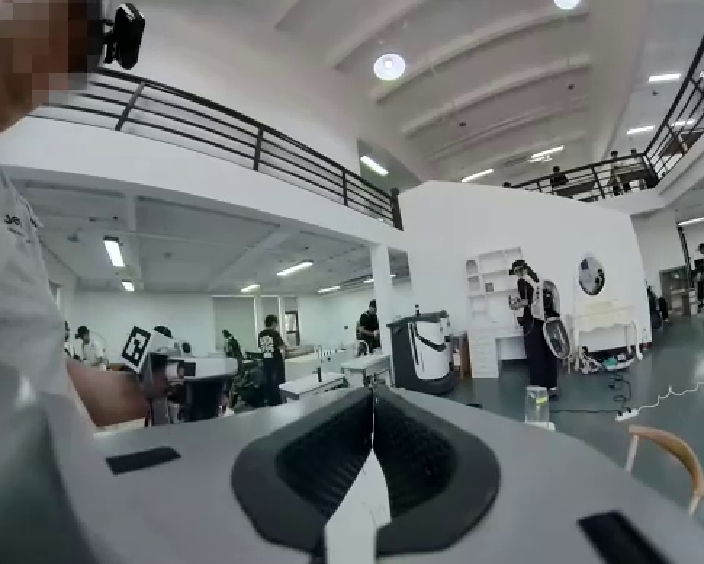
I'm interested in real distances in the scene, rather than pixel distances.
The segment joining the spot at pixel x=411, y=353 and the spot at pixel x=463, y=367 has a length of 38 inches.
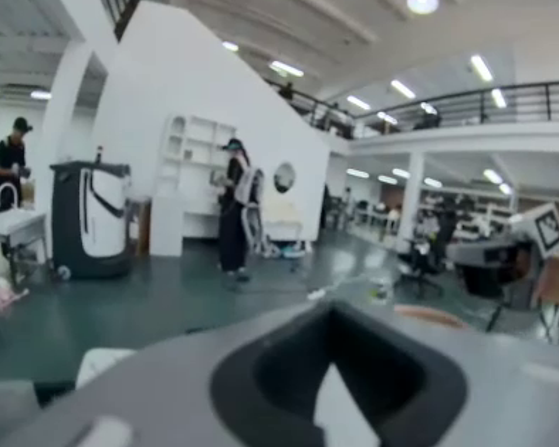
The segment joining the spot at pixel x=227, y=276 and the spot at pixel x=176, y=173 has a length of 66 inches.
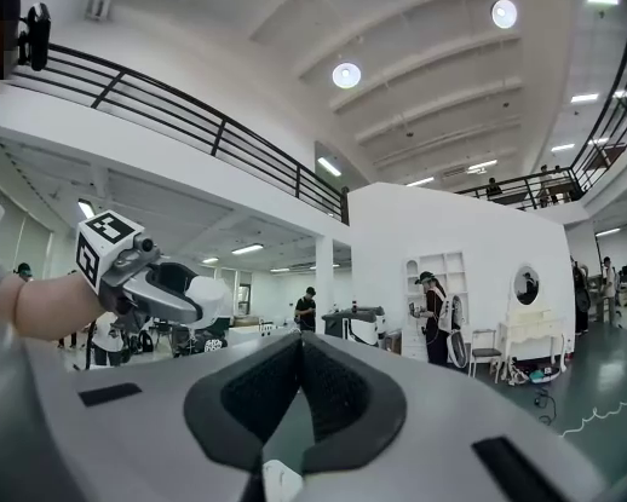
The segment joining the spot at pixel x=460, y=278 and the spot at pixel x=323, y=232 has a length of 94 inches.
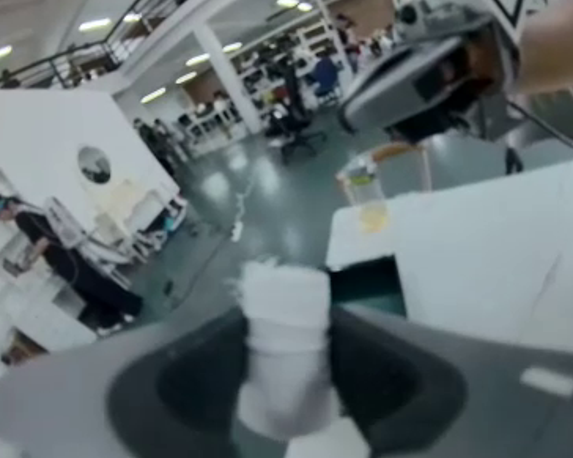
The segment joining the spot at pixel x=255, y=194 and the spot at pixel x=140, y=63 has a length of 159 inches.
